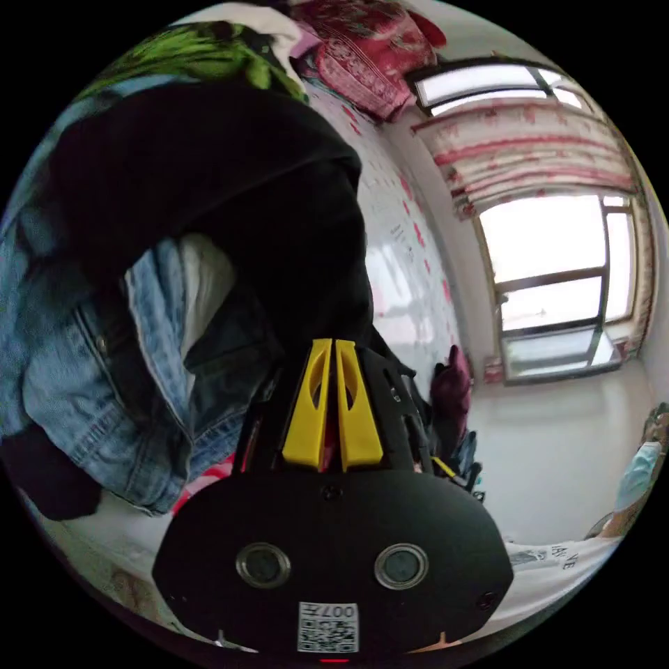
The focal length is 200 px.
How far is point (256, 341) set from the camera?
181 mm
